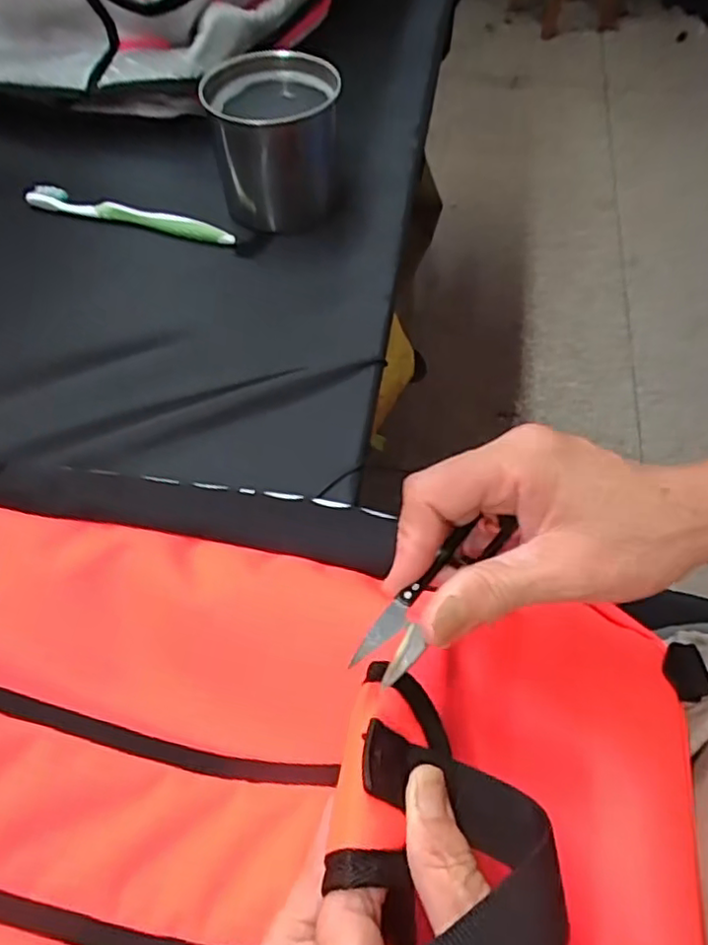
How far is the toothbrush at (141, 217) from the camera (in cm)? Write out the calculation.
Edge pixels: (25, 192), (237, 240)
Real span across the line of sight ≈ 17.9 cm
Span in the image = √((237 - 25)² + (240 - 192)²) = 217 px
Focal length ≈ 640 px
Depth = focal length · real span / span in the image = 640 · 17.9 / 217 = 52.8 cm
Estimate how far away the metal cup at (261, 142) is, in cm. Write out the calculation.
Edge pixels: (269, 50), (269, 233)
Real span across the line of sight ≈ 14.8 cm
Span in the image = 233 - 50 = 183 px
Depth = focal length · real span / span in the image = 640 · 14.8 / 183 = 51.8 cm
